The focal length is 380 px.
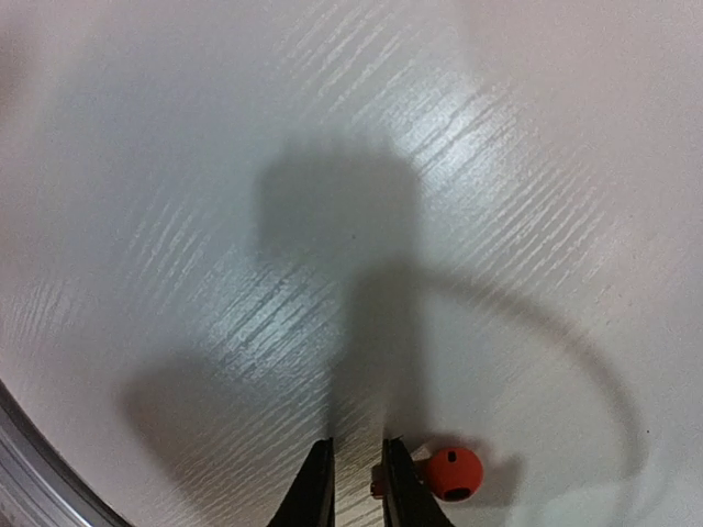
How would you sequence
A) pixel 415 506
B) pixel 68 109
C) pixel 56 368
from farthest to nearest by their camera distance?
pixel 56 368 > pixel 68 109 > pixel 415 506

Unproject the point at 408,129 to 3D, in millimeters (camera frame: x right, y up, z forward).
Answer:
(12, 29, 77)

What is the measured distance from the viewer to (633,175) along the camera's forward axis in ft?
0.236

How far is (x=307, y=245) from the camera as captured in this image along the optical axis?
0.085 metres

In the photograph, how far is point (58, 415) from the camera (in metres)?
0.111

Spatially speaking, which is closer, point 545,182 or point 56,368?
point 545,182

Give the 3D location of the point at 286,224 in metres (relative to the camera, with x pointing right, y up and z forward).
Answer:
(-0.015, 0.009, 0.084)

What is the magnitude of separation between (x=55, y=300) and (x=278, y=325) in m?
0.083

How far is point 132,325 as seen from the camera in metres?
0.095

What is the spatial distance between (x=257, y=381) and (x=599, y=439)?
10.1cm

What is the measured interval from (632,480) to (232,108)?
0.546ft

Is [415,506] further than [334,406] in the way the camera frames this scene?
No

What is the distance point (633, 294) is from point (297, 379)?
90mm

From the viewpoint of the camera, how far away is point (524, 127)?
2.90 inches

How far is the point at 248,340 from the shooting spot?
0.091m

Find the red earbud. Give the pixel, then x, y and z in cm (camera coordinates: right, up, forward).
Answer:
[453, 472], at (2.6, -5.4, 8.4)

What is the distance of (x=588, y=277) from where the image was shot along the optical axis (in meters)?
0.078

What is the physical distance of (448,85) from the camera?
0.074 metres
